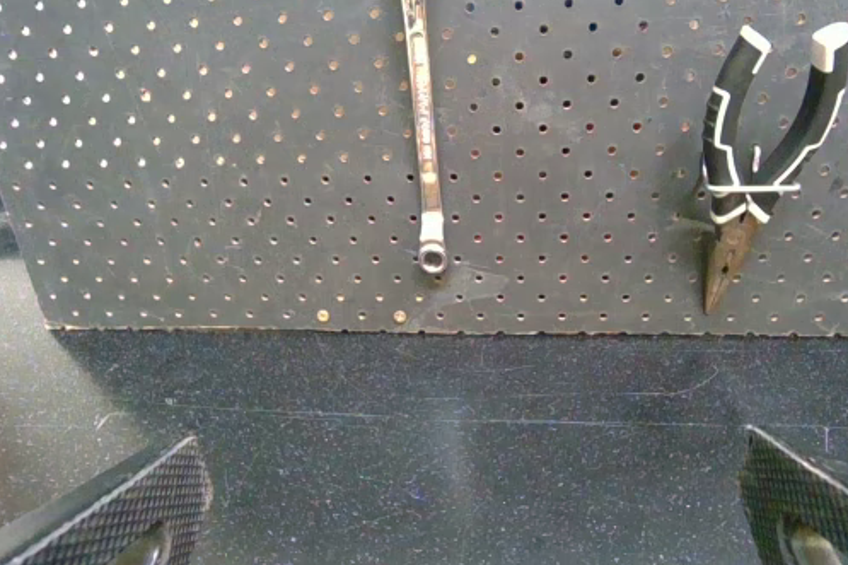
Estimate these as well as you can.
fingers-to-chrome wrench seen at 422,108 vertical offset, tool frame: 0.013 metres up
the black perforated pegboard seen at 183,142 from gripper fingertips: 0.313 metres
forward TCP travel left to the chrome wrench seen at 422,108: 0.240 metres
left or right from the gripper to the chrome wrench seen at 422,108: left
